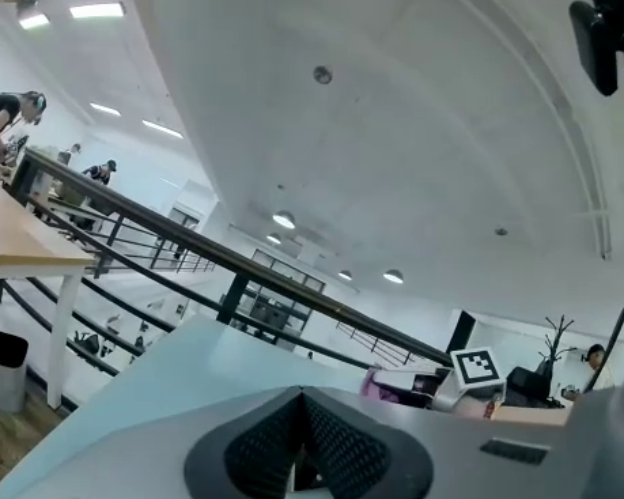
Depth estimate for pixel (234, 162), please. (in feet)
Answer:
around 11.7 ft
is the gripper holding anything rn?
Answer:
No, it doesn't look like the gripper is holding anything.
If I'm looking through this camera, how far away is the point at (370, 389) (feet)?
Answer:
around 0.9 ft
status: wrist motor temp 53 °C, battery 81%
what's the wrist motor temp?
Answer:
53 °C
Please report the distance between the lens and pixel (298, 99). (in feet)
Answer:
around 8.8 ft
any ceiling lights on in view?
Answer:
Yes, several ceiling lights are on.
Give me the depth of pixel (445, 341). (in feet)
Answer:
around 13.8 ft
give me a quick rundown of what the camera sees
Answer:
Wide, tilted view of a bright white indoor space with a high ceiling, round lamps and a dark railing running across. A few people are off to the left and one is at the far right. The gripper's dark textured fingers are at the bottom, with a pale table surface and some items behind them.
